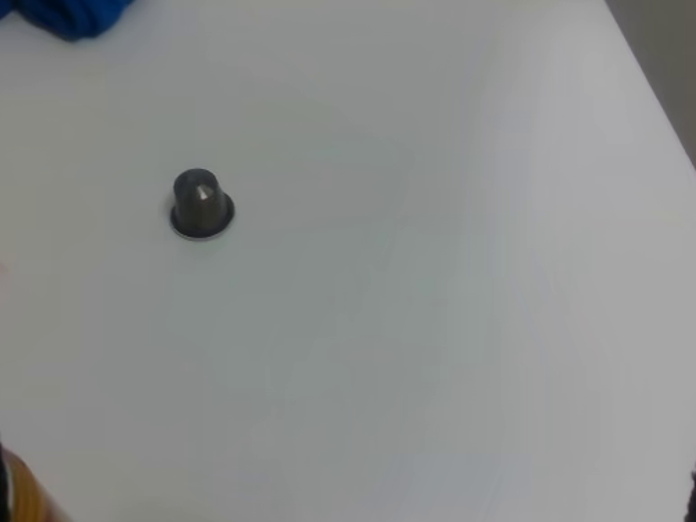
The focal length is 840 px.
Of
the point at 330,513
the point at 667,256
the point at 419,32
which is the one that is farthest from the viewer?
the point at 419,32

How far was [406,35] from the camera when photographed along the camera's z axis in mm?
561

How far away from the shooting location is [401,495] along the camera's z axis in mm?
380

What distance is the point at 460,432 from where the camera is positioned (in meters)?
0.397

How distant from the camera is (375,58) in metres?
0.547

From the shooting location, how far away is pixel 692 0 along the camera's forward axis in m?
0.935

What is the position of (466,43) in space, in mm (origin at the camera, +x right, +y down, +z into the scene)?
(78, -143, 557)

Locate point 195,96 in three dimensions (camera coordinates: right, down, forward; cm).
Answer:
(-9.5, -10.3, 52.5)

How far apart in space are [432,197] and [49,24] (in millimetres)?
278

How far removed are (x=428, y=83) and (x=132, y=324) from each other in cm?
24.1

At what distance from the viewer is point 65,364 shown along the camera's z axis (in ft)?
1.356

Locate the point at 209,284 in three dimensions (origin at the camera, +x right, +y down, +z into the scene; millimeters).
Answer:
(-73, 12, 442)

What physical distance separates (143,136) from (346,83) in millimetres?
131

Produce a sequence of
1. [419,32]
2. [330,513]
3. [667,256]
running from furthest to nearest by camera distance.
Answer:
[419,32], [667,256], [330,513]

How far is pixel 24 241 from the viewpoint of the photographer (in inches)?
17.96

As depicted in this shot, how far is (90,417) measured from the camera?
39.8cm

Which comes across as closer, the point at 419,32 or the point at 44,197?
the point at 44,197

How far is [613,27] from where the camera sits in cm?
56.7

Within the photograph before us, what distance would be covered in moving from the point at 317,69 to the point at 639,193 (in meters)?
0.211

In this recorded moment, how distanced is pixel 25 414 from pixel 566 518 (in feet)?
0.827

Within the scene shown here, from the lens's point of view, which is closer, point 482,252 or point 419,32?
point 482,252

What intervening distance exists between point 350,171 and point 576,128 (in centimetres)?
14.0
